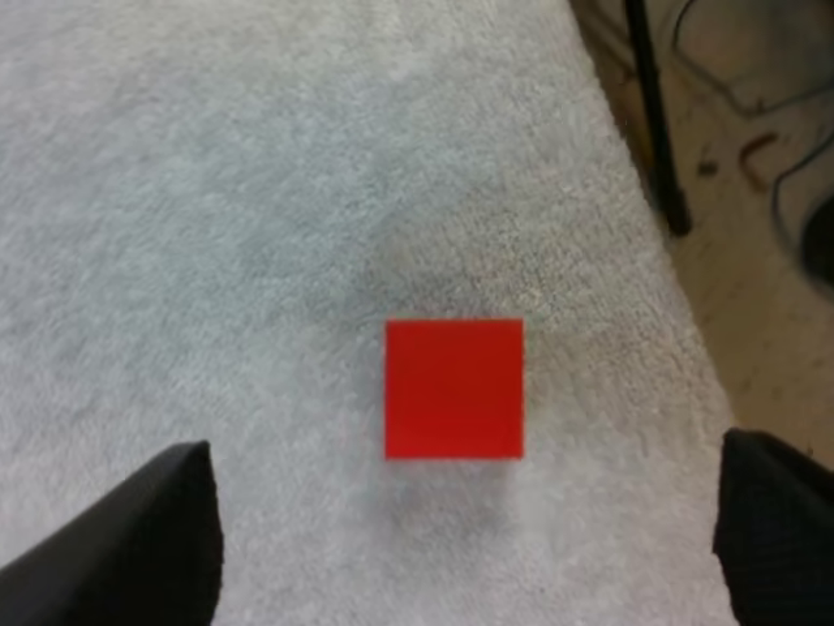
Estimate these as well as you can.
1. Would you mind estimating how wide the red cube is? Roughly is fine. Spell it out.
thirty-nine millimetres
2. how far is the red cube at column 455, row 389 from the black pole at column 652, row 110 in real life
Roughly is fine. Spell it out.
seven hundred ninety-four millimetres
